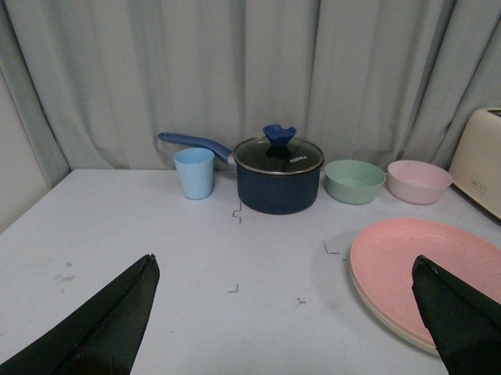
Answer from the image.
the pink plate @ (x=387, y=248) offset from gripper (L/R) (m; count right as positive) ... +0.203
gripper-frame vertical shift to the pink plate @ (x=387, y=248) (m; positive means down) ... +0.246
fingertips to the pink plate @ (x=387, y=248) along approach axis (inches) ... 11.6
